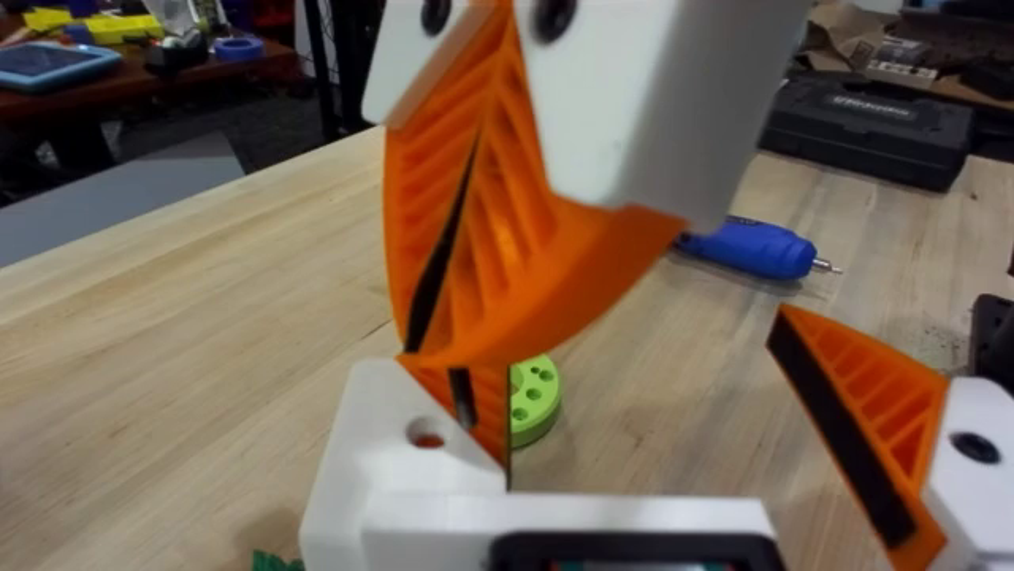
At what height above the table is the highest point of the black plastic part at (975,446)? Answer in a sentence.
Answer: It reaches 0.225 m.
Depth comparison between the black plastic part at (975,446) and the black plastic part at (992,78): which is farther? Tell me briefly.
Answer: The black plastic part at (992,78), I'd say.
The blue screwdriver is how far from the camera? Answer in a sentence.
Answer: The depth is 0.502 m.
